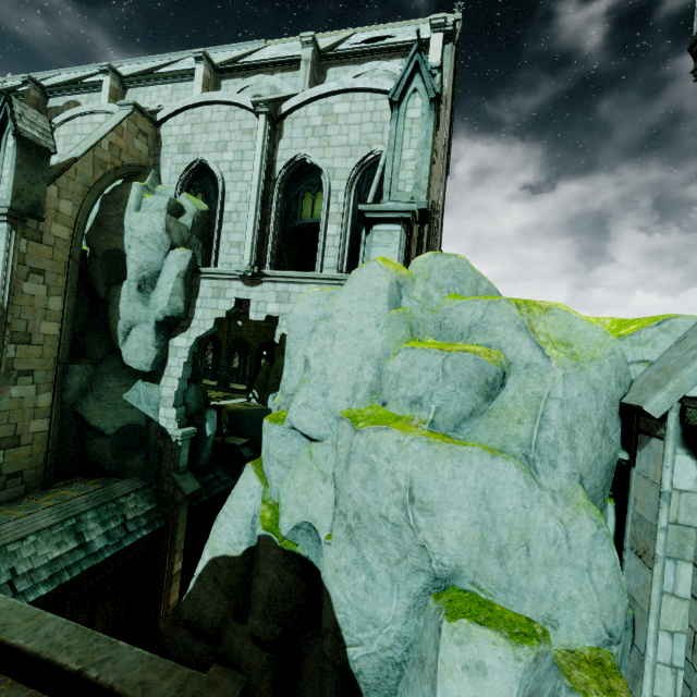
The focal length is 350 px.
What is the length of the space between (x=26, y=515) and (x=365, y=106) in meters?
17.3

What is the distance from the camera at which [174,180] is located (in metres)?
14.7

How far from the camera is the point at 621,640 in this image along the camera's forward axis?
4.07 m

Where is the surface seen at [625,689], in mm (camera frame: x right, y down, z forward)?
(2824, 3479, 3551)

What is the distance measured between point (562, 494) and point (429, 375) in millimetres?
2119

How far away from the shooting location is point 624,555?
4.64m

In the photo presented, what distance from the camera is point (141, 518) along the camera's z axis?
13055 mm

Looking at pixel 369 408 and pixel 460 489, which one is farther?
pixel 369 408

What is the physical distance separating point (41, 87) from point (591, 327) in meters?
31.5

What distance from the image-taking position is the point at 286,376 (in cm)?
760

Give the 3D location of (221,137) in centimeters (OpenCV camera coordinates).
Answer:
(-517, -859, 1421)

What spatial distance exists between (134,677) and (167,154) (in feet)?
55.8

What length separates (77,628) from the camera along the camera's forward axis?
6.62 meters

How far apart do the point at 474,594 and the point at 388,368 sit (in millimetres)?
3038

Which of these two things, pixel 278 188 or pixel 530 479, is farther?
pixel 278 188

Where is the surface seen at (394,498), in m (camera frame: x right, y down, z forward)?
(0.55, 1.78, 4.15)

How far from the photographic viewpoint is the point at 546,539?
4.04 meters

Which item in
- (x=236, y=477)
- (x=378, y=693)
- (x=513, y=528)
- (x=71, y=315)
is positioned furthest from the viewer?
(x=236, y=477)

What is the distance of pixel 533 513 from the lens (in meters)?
4.09

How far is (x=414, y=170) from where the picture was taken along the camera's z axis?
24.2 ft

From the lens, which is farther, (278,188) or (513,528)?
(278,188)

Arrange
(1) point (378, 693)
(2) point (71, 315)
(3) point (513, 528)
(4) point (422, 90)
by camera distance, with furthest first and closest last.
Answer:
1. (2) point (71, 315)
2. (4) point (422, 90)
3. (1) point (378, 693)
4. (3) point (513, 528)

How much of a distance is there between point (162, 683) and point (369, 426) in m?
5.71
